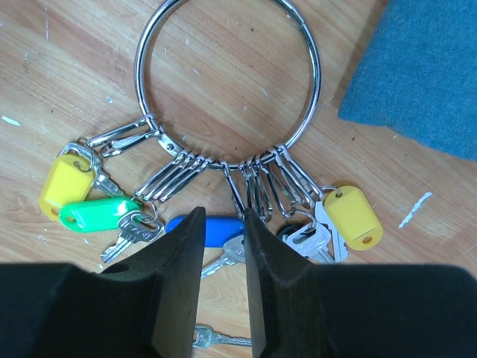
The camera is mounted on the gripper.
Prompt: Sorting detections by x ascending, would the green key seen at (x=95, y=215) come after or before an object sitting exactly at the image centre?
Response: Before.

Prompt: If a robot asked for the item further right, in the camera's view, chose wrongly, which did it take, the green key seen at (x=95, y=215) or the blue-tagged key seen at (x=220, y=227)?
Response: The green key.

